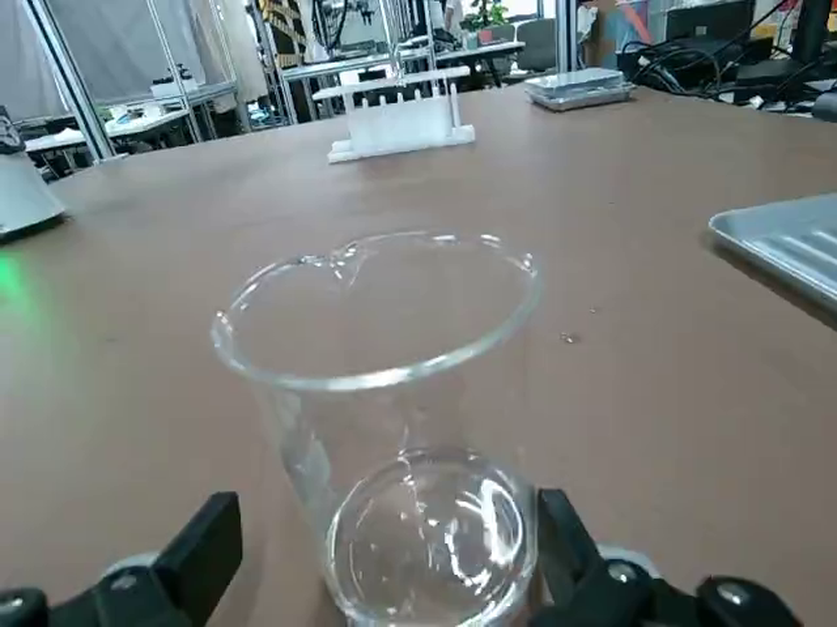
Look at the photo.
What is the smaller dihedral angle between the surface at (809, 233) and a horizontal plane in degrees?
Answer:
approximately 2 deg
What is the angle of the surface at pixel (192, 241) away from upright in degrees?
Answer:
approximately 90 deg
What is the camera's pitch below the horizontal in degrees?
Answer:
approximately 29 deg
